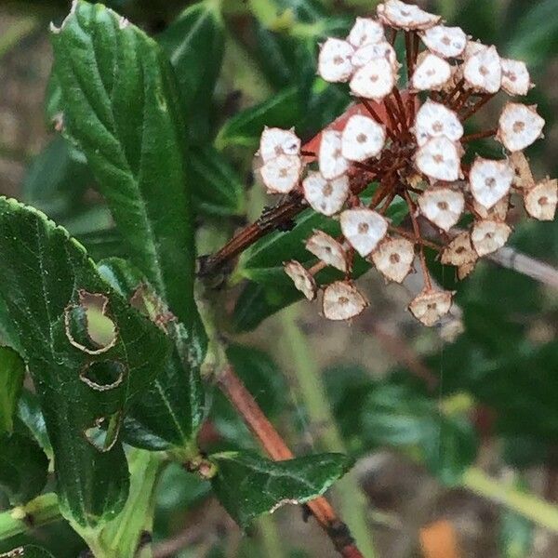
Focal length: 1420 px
Length of the green leaf at 176,378, in centimeters? Round it. Digits only.

2

i need the depth for the seed capsule at 490,180
(Unit: centimeters) Round it. Digits only.

12

Range to the green leaf at 176,378, in centimeters? Round it. Digits only.

14

What's the depth of the green foliage at 272,481 in this frame, in centimeters? Round it. Digits only.

13

